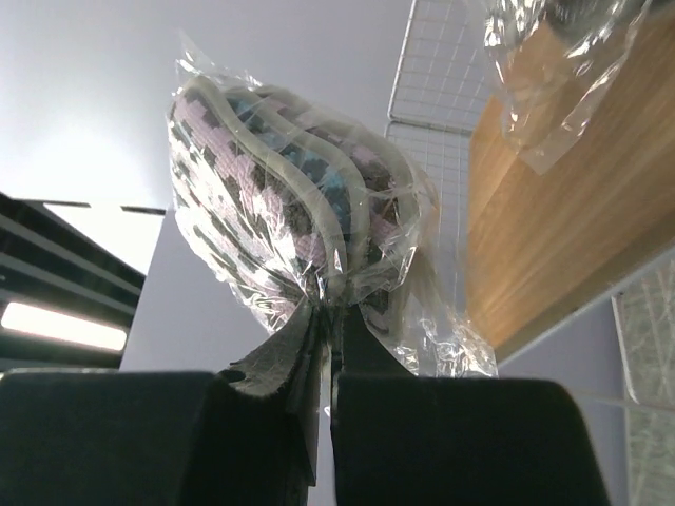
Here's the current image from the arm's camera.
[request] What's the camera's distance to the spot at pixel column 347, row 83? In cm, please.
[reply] 47.0 cm
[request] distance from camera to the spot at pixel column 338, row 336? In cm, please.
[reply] 10.2 cm
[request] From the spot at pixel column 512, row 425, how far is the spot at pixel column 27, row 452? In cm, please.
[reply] 3.6 cm
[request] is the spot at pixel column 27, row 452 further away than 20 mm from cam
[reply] yes
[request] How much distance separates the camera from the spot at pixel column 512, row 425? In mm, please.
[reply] 31 mm
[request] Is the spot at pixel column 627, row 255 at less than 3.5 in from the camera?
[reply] no
